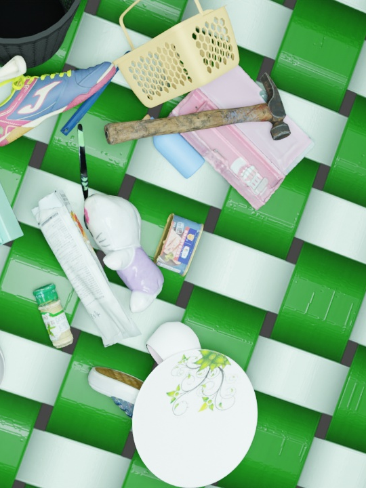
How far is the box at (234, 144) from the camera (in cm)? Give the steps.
Opposite edges: (192, 91), (281, 183)
True span: about 22.9 cm
Apparent span = sqrt((281 - 192)^2 + (183 - 91)^2) = 128 px
Focal length: about 620 px
Depth = focal length * true span / apparent span = 620 * 22.9 / 128 = 110.9 cm
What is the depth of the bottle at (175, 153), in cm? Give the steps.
Opposite edges: (153, 136), (192, 175)
True span: about 9.7 cm
Apparent span = sqrt((192 - 153)^2 + (175 - 136)^2) = 55 px
Depth = focal length * true span / apparent span = 620 * 9.7 / 55 = 109.3 cm
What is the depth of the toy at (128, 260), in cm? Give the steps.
Opposite edges: (94, 193), (148, 307)
True span: about 21.2 cm
Apparent span = sqrt((148 - 94)^2 + (307 - 193)^2) = 126 px
Depth = focal length * true span / apparent span = 620 * 21.2 / 126 = 104.3 cm
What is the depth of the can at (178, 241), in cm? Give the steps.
Opposite edges: (186, 219), (168, 270)
True span: about 9.6 cm
Apparent span = sqrt((186 - 168)^2 + (270 - 219)^2) = 54 px
Depth = focal length * true span / apparent span = 620 * 9.6 / 54 = 110.2 cm
